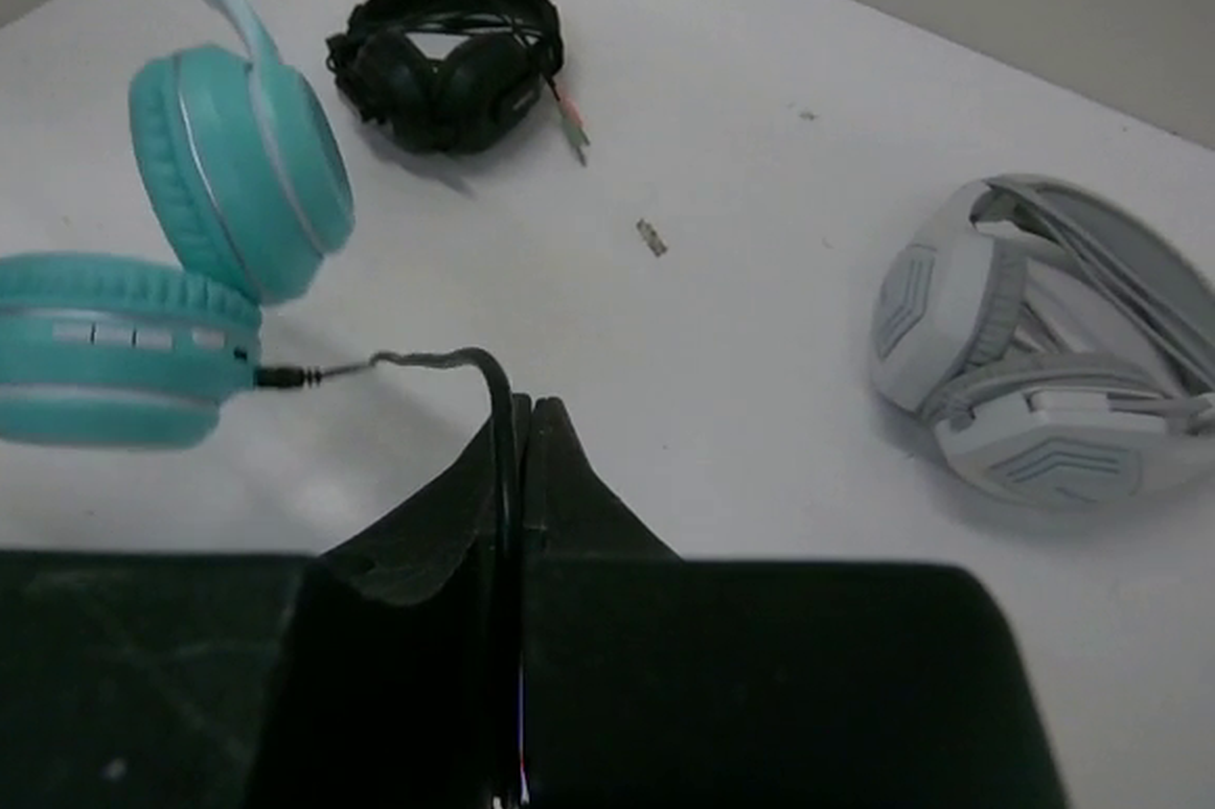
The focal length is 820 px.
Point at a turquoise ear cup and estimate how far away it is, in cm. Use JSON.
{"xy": [82, 348], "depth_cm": 23.7}
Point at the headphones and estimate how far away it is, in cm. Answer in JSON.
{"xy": [454, 105], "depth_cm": 52.7}
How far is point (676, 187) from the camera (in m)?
0.56
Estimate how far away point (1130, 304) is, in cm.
44.5
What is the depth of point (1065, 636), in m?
0.40
